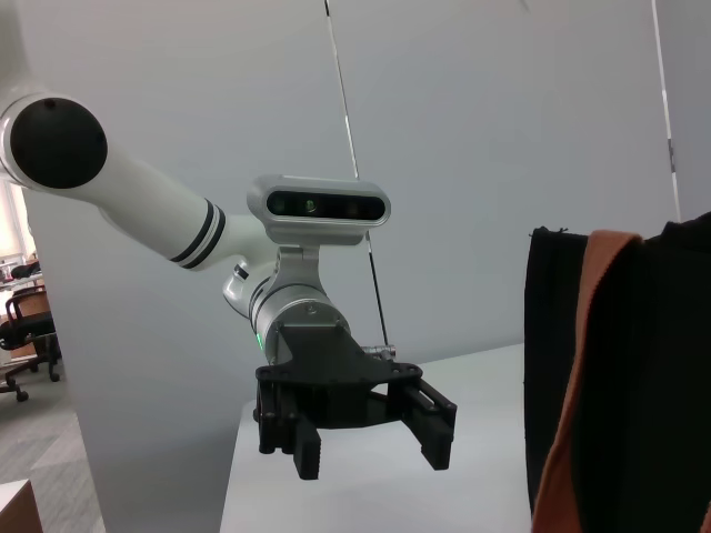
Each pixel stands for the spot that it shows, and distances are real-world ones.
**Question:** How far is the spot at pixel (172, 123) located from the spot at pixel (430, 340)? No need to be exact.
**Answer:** 41 cm

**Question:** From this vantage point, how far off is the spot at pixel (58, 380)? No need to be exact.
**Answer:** 360 cm

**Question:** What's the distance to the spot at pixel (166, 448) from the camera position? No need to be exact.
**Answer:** 84 cm

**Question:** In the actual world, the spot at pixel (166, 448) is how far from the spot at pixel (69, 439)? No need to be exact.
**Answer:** 203 cm

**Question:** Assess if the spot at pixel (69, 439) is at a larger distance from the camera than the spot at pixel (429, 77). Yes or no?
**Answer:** Yes

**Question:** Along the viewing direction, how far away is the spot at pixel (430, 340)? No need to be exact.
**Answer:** 86 cm

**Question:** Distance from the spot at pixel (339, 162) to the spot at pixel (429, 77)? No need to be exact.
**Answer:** 15 cm

